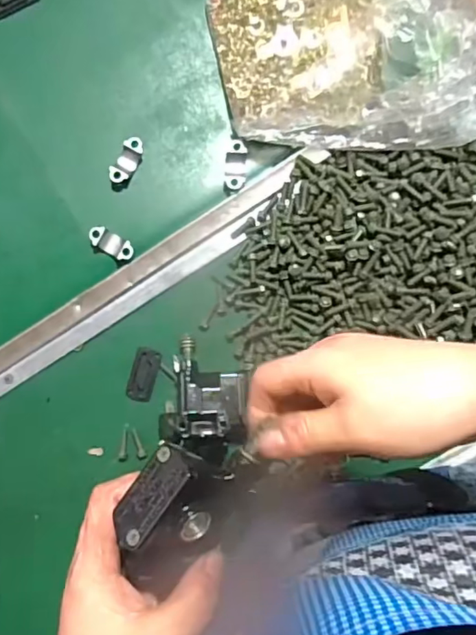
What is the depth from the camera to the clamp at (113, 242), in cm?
49.4
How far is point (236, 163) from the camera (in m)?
0.476
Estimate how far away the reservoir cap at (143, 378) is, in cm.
50.0
